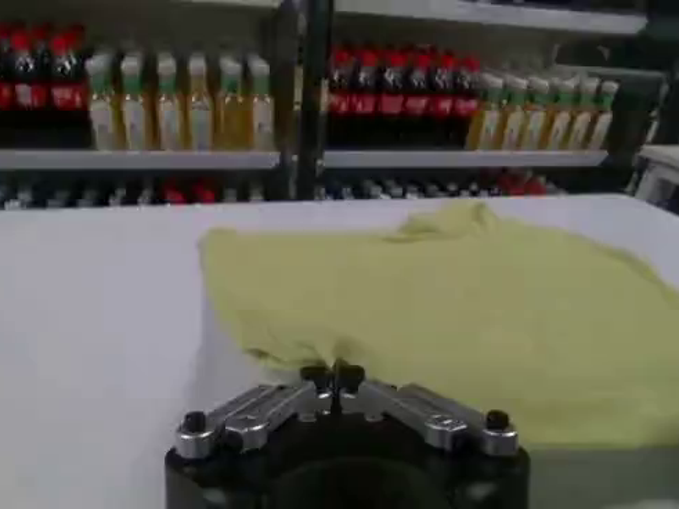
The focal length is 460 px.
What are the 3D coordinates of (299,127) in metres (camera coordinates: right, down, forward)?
(-0.092, -0.285, 1.030)

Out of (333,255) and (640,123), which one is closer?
(333,255)

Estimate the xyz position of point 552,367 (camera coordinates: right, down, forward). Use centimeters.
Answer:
(16.2, 8.6, 36.1)

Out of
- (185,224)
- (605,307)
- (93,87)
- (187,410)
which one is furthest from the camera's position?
(93,87)

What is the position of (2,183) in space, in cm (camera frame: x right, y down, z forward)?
(-87.8, -18.6, 111.7)

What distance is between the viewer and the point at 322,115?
1038 millimetres

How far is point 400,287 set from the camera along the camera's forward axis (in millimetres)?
467

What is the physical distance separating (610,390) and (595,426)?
0.051 metres

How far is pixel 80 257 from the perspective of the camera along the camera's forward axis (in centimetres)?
46.5

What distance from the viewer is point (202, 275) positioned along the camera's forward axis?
1.514ft

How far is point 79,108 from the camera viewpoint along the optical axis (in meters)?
0.971

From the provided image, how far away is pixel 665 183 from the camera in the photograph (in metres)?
1.294

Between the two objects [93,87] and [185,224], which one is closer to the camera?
[185,224]

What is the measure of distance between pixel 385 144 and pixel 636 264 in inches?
30.24

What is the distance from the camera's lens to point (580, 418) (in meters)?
0.322

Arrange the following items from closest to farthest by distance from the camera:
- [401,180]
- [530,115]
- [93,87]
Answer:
[93,87] < [530,115] < [401,180]

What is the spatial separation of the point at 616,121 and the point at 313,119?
950 millimetres

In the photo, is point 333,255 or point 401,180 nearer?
point 333,255

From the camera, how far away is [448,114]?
4.093 feet

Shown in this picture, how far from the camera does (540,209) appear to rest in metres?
0.752

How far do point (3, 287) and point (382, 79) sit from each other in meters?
0.993

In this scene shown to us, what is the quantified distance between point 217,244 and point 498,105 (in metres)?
1.033

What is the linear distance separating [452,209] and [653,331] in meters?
0.293
